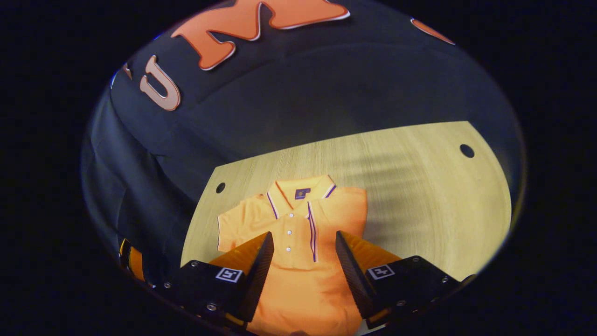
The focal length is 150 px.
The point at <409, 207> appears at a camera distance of 214 millimeters.
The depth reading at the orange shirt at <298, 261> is 226 millimeters.
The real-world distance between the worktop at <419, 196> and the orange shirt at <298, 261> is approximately 268 millimeters.
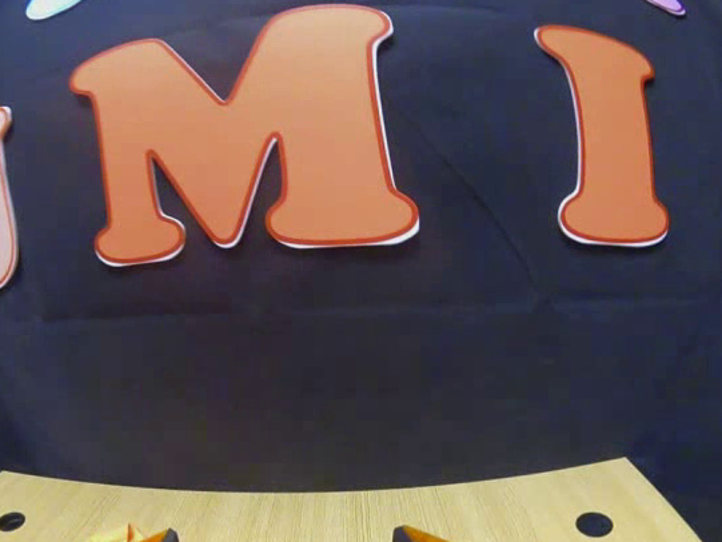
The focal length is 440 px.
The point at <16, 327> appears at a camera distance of 449 millimeters.
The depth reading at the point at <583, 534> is 366 millimeters.
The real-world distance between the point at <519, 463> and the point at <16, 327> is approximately 737 millimeters.
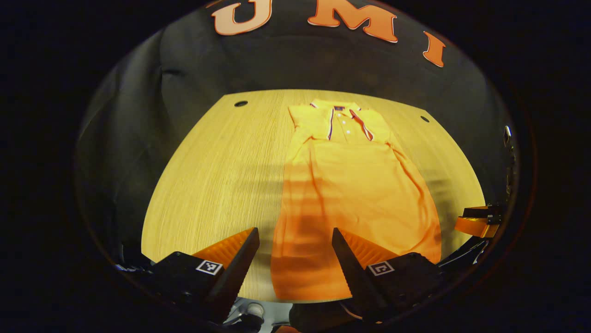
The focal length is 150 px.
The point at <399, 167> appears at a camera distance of 287 millimeters.
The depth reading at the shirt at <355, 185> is 263 millimeters.
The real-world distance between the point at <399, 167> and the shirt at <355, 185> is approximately 138 millimeters.
